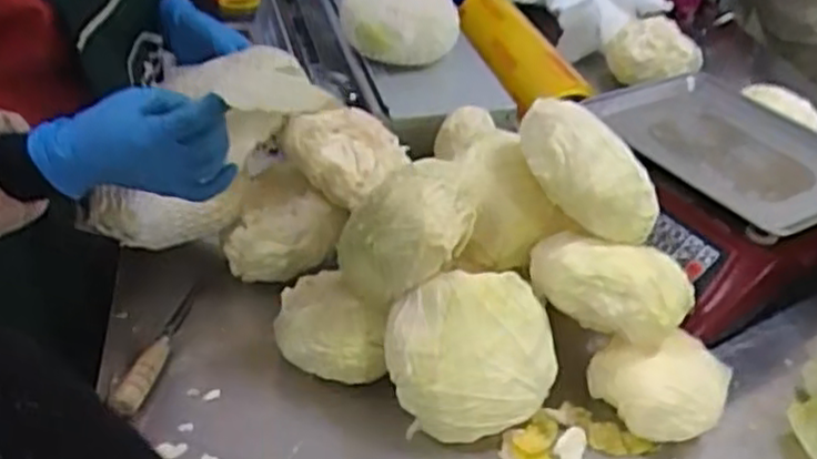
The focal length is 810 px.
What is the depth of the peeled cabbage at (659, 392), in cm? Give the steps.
Edge pixels: (586, 378), (731, 378)
Real size ≈ 14.1 cm
Apparent size = 731 - 586 = 145 px
Distance from the camera = focal length · real size / apparent size = 810 · 14.1 / 145 = 78.8 cm
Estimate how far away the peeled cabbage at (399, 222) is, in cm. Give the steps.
Edge pixels: (343, 277), (459, 170)
Real size ≈ 15.1 cm
Apparent size = √((459 - 343)² + (277 - 170)²) = 158 px
Distance from the camera = focal length · real size / apparent size = 810 · 15.1 / 158 = 77.4 cm
